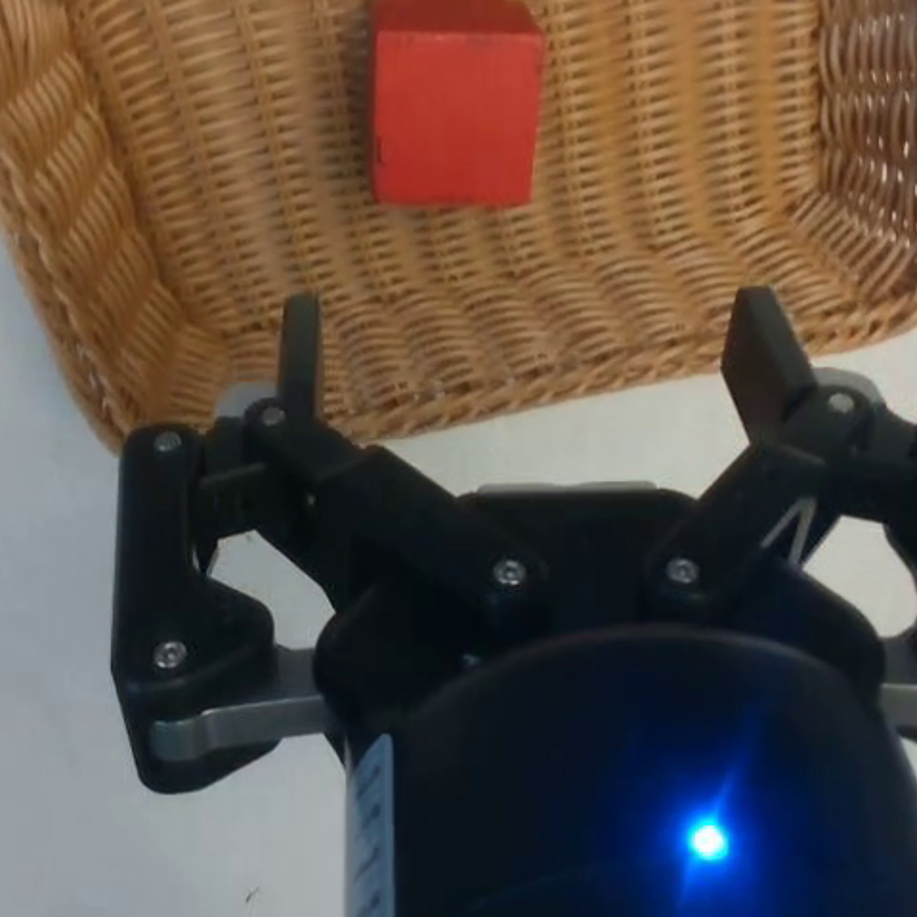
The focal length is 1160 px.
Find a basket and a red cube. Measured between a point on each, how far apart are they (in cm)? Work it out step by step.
Basket: at (167, 148), depth: about 39.8 cm
Red cube: at (455, 62), depth: about 33.7 cm
Difference across the image: about 9.5 cm
Depth difference = 39.8 - 33.7 = 6.1 cm
Distance = sqrt(difference across the image^2 + depth difference^2) = sqrt(9.5^2 + 6.1^2) = 11.3 cm
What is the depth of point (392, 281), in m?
0.429
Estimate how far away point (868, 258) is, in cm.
39.9
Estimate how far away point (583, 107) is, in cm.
40.1
